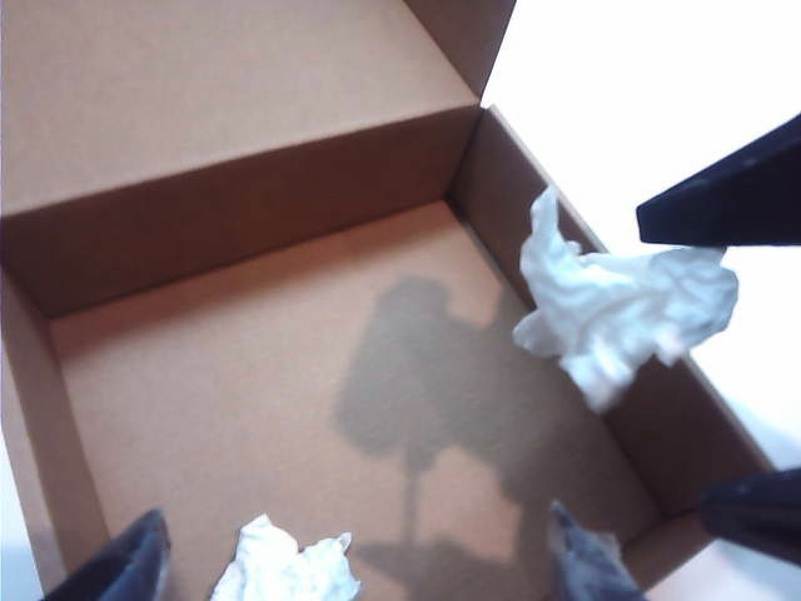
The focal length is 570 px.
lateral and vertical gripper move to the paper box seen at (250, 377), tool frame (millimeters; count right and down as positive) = -57, 59
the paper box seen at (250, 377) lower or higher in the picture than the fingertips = higher
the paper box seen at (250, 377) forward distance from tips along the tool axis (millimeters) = 122
